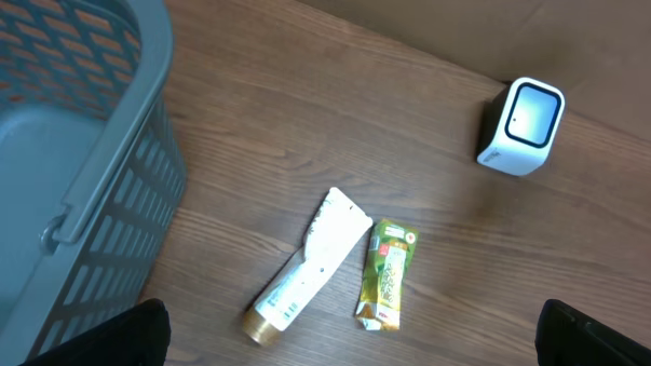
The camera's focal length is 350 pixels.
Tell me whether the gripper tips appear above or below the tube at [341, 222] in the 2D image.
below
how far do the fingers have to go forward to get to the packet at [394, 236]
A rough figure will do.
~32 cm
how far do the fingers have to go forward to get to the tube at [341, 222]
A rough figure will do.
~33 cm
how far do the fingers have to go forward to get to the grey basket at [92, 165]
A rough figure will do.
~11 cm
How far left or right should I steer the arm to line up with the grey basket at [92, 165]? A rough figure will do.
14 cm left
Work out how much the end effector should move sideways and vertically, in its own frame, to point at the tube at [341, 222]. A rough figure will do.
1 cm left, 16 cm down
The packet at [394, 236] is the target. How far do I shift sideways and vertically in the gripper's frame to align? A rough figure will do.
6 cm right, 18 cm down
